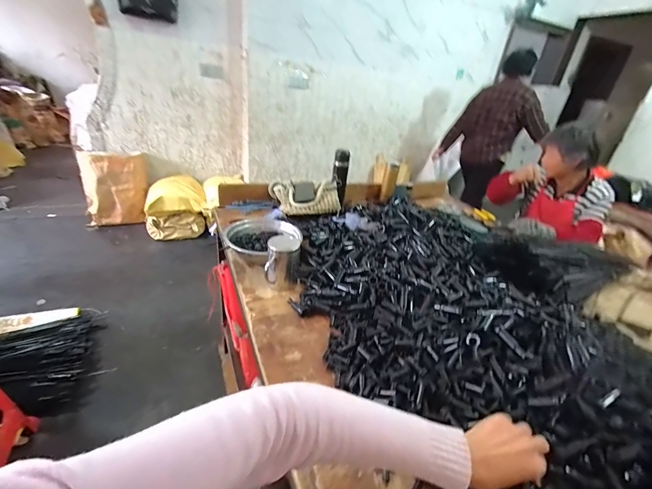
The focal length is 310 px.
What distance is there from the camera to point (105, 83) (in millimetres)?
2030

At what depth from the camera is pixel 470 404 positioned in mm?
490

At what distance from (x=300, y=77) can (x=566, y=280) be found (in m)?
2.231

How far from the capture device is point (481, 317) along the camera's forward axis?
2.059 ft

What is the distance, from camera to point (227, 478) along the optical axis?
0.262m

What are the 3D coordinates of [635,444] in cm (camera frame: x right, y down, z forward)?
(43.6, 28.2, 43.7)

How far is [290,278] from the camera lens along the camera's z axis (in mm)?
808

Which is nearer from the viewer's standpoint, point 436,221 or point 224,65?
point 436,221

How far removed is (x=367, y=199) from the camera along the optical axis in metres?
1.381

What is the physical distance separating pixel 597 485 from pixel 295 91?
256.5cm

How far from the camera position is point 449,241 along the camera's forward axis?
97.4 centimetres

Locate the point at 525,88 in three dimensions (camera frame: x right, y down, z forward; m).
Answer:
(1.285, -1.006, 1.999)

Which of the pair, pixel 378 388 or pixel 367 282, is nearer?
pixel 378 388

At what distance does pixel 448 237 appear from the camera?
995 millimetres

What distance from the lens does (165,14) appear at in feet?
7.016

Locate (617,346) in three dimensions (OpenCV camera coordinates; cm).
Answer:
(57.2, 20.0, 60.9)

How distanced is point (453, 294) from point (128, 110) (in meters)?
2.448

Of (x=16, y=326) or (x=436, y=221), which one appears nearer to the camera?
(x=436, y=221)

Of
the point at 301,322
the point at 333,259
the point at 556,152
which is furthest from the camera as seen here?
the point at 556,152

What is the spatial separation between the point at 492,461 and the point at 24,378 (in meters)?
1.503

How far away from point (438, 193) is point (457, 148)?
55.31 inches

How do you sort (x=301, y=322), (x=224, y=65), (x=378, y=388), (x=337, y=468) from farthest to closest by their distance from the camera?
(x=224, y=65)
(x=301, y=322)
(x=378, y=388)
(x=337, y=468)

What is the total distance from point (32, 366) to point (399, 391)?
54.54 inches
